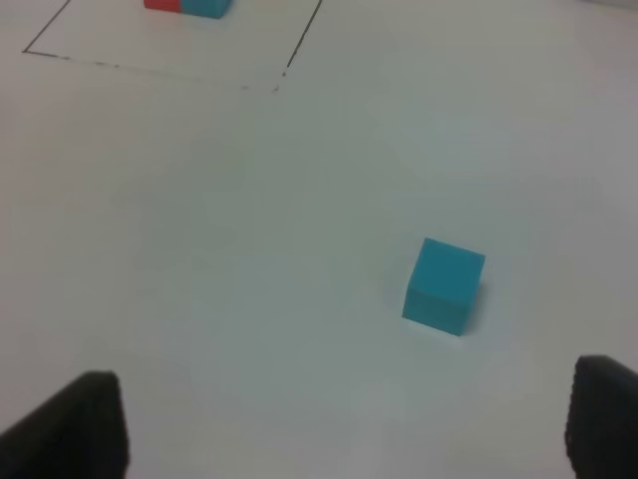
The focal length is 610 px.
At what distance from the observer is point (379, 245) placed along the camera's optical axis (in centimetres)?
47.4

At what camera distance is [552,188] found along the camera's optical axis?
0.52 meters

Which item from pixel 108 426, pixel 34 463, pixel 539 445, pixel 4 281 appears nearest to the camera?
pixel 34 463

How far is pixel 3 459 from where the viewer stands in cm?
8.6

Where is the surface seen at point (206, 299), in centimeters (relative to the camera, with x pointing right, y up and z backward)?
(-8.3, -4.3, -44.1)

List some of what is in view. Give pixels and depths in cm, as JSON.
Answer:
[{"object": "blue cube", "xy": [443, 283], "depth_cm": 39.9}]

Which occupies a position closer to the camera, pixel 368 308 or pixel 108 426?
pixel 108 426

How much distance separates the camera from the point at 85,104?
581 millimetres

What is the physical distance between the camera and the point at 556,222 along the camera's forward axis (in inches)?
19.37

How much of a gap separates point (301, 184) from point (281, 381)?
0.18 metres

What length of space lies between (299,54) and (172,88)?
0.448ft

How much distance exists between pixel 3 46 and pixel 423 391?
55.7 centimetres

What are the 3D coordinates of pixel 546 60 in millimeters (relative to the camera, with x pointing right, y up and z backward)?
(233, 186, -634)

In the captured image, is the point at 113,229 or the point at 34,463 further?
the point at 113,229

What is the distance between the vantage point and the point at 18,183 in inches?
20.26

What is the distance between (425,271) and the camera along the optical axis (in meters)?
0.41

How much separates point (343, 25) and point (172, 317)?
0.40 meters

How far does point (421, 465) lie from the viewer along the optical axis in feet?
1.20
